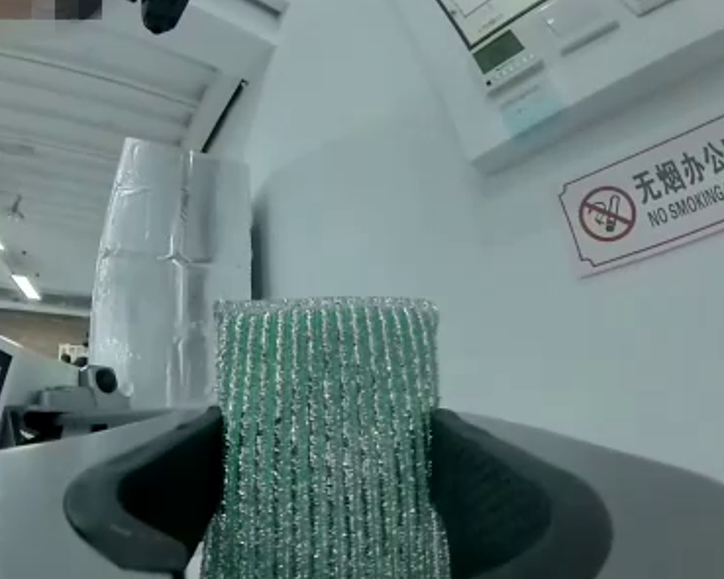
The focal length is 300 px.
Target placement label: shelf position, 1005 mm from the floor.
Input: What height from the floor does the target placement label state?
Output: 1005 mm
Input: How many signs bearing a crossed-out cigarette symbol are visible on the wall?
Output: One sign
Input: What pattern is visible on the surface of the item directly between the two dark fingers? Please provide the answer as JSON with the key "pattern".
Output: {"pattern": "vertical stripes"}
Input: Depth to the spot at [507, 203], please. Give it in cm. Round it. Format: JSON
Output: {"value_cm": 38}
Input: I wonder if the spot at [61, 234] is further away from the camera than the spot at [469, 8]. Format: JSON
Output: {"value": true}
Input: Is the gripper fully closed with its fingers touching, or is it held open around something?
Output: The gripper is held open around an object, with its fingers apart.
